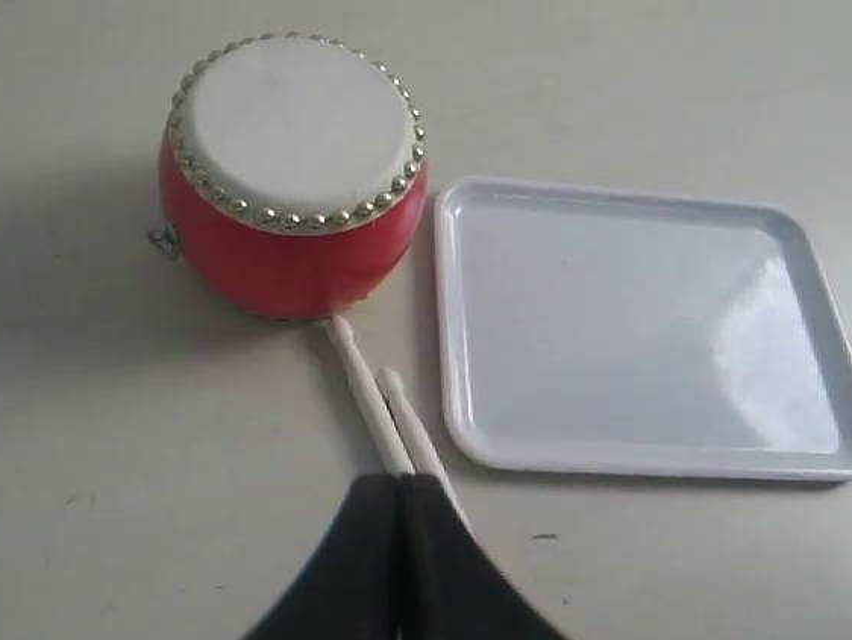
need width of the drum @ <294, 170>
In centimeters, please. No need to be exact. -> I'd estimate 13 cm.
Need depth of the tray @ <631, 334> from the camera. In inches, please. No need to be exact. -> 18 in from the camera.
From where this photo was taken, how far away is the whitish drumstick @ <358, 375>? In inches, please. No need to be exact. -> 16 in.
